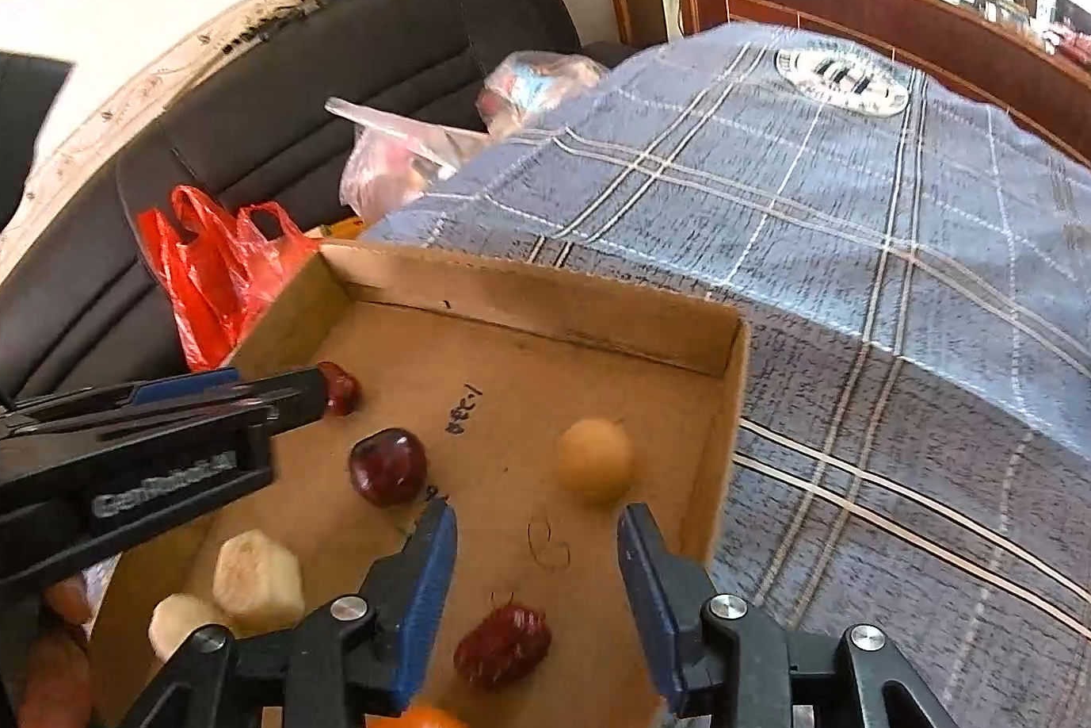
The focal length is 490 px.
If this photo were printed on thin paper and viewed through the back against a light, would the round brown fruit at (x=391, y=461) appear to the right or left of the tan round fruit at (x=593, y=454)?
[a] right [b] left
[a]
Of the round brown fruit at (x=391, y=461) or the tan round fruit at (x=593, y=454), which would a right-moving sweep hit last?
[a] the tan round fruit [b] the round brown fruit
[a]
